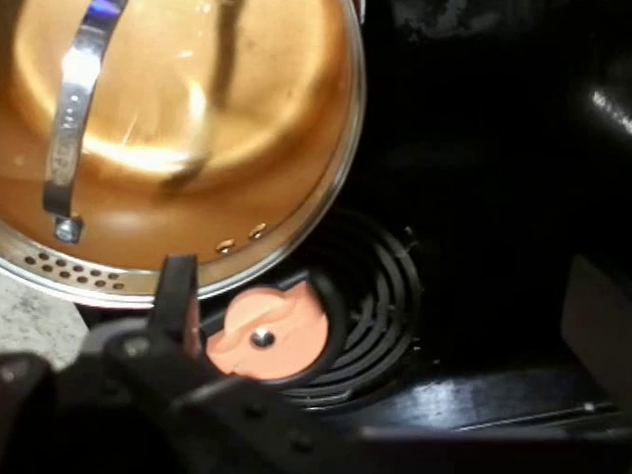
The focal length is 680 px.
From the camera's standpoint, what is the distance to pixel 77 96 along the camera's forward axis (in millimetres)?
245

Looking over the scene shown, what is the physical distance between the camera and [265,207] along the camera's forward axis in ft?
1.316

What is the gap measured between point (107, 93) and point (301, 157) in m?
0.133

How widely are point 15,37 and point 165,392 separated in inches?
14.84

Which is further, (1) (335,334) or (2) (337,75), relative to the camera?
(2) (337,75)

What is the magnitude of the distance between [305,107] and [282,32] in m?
0.048

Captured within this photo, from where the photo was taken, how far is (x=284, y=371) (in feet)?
1.158

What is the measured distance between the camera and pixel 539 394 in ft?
1.871

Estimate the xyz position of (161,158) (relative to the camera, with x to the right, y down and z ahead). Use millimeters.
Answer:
(-104, -53, 448)

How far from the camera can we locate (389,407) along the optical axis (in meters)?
0.581

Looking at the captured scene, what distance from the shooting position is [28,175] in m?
0.400

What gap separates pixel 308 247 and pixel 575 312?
332 mm

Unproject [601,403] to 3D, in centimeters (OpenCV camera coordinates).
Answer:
(22.5, 13.2, 57.4)

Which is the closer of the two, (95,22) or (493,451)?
(493,451)

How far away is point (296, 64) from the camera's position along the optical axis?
419 mm

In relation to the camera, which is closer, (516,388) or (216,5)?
(216,5)

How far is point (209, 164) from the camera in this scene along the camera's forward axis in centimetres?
44.7
